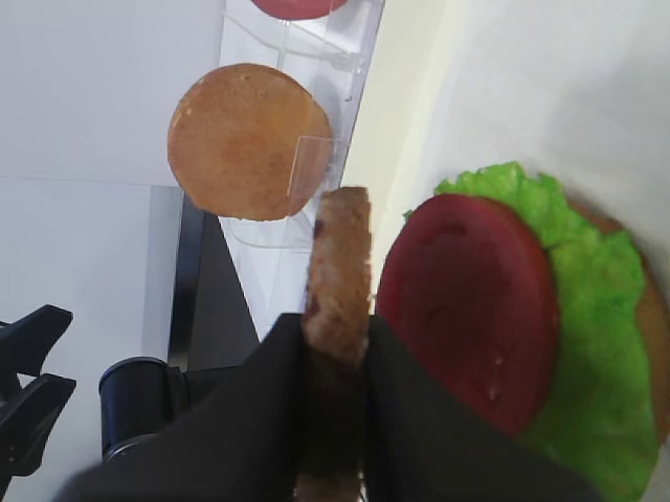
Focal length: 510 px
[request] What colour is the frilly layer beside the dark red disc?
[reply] The frilly layer is green.
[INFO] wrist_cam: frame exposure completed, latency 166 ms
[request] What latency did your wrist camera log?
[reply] 166 ms
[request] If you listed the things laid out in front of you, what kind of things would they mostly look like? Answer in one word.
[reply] Food
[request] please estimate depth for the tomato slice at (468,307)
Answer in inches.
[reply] I'd say 6.1 inches.
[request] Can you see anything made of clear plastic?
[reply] Yes, I can.
